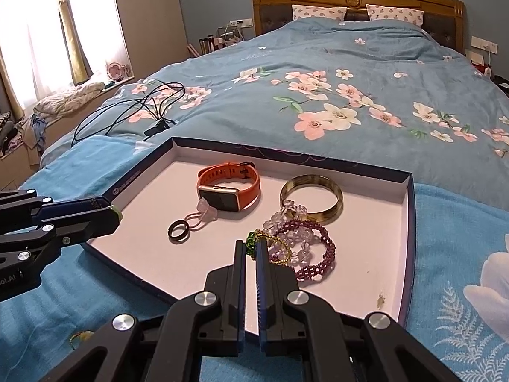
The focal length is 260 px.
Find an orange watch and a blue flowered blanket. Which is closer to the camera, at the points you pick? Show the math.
Orange watch: pixel (226, 198), depth ≈ 25.0 cm
Blue flowered blanket: pixel (366, 92), depth ≈ 69.0 cm
Comparison: 25.0 < 69.0
Closer: orange watch
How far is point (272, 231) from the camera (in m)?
0.221
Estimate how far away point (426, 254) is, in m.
0.181
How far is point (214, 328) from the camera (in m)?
0.070
